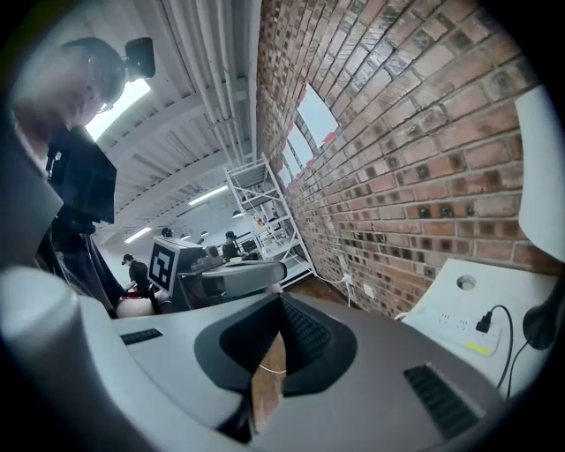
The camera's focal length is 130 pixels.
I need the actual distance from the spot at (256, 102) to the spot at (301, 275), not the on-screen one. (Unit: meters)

2.32

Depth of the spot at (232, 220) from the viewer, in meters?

4.07

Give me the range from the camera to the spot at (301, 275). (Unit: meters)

1.87

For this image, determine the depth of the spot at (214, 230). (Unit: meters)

3.97

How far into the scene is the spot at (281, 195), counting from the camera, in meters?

1.78

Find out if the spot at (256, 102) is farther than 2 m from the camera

No.

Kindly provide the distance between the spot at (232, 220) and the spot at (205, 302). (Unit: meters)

4.20

